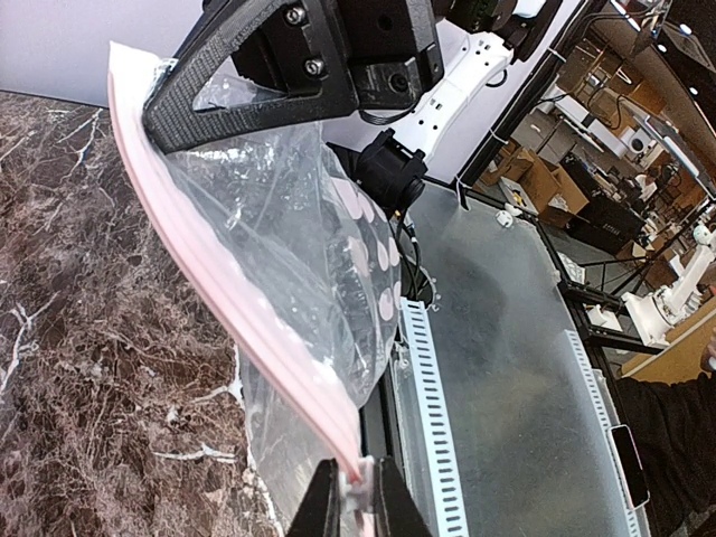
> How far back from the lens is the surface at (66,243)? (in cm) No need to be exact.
34cm
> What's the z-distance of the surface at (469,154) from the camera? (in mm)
729mm
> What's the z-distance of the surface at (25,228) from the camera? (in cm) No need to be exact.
33cm
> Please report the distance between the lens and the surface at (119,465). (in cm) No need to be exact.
25cm
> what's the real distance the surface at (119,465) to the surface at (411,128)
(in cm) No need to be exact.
47cm
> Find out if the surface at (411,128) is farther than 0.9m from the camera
no
